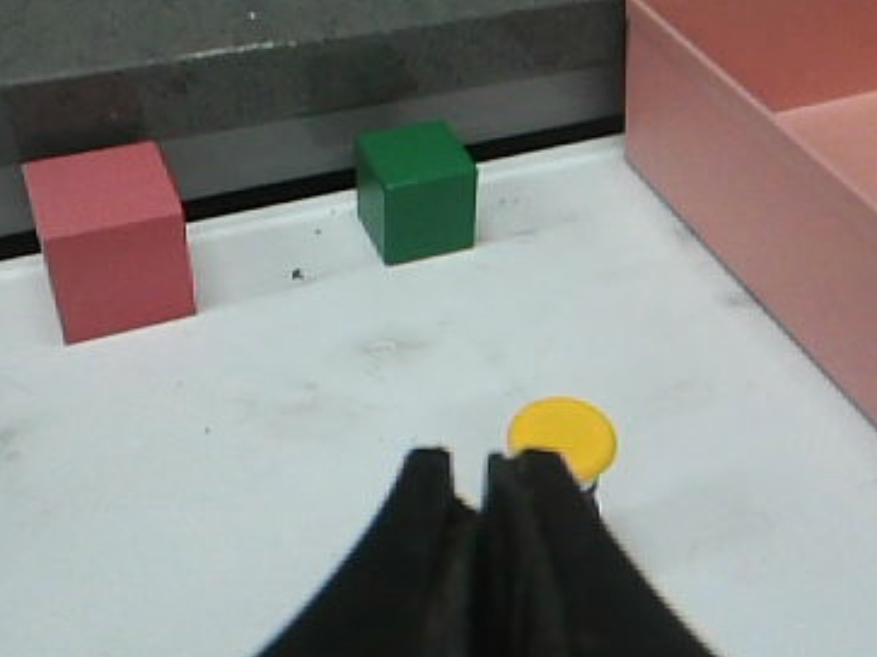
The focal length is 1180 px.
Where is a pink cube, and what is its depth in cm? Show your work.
Pixel: (105, 204)
Edges: (93, 152), (136, 328)
Size in the image = √((136 − 93)² + (328 − 152)²) = 181 px
True size ≈ 8.2 cm
Depth = focal length × true size ÷ size in the image = 1180 × 8.2 ÷ 181 = 53.5 cm
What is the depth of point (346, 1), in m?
0.607
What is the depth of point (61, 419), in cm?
49.9
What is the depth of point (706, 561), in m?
0.458
